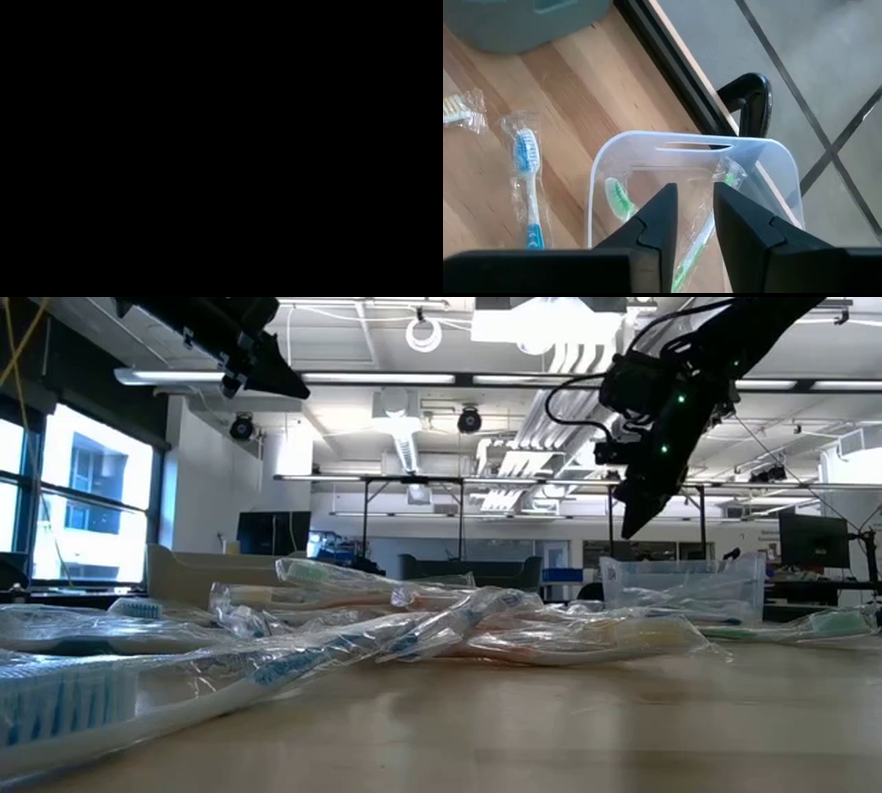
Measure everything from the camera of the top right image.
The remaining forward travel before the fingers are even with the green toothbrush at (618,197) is 6.8 cm.
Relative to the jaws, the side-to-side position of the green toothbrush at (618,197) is 5.0 cm to the left.
